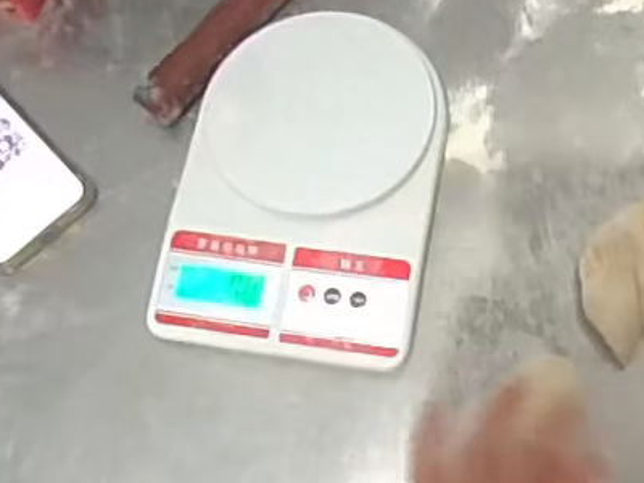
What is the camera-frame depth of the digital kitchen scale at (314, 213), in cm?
56.5
